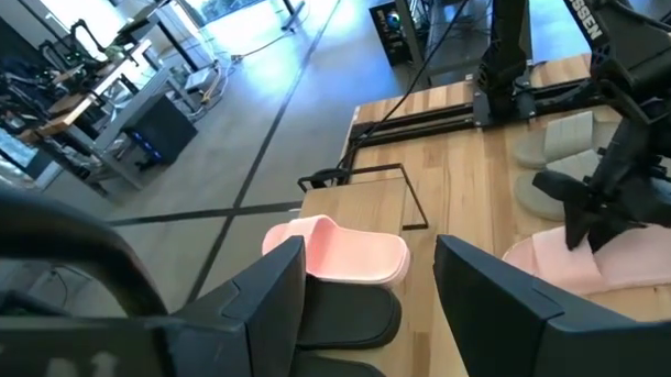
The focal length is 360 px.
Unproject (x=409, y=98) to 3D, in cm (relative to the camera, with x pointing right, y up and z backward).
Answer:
(20.8, 25.3, -99.8)

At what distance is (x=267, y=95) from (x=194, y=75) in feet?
4.817

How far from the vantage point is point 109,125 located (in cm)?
316.6

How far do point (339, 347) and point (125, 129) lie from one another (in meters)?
3.396

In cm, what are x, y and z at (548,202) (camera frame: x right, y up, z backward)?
(36.4, -2.4, -60.2)

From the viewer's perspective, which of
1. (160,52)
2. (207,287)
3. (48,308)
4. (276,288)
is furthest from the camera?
(160,52)

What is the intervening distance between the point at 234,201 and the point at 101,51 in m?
2.190

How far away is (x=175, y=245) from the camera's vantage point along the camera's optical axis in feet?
8.168

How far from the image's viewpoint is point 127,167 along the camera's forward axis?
3395 millimetres

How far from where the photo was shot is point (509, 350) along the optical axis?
6.7cm

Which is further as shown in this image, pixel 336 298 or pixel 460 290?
pixel 336 298

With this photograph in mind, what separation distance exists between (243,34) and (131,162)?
2448 millimetres

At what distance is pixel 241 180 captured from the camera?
2668 mm

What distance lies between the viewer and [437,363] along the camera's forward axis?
532mm

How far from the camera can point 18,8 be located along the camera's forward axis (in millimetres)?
3204

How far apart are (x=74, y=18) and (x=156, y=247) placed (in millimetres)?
2588

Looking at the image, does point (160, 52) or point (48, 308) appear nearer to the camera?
point (48, 308)

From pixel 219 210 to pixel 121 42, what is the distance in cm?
232.3

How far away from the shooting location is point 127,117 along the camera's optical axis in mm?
3246

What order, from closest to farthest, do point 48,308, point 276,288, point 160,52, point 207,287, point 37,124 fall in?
1. point 276,288
2. point 207,287
3. point 48,308
4. point 37,124
5. point 160,52

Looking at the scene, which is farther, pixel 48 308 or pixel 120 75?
pixel 120 75

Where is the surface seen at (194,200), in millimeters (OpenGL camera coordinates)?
(-1101, -94, -2778)

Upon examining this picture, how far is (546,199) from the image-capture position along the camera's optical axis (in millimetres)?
606
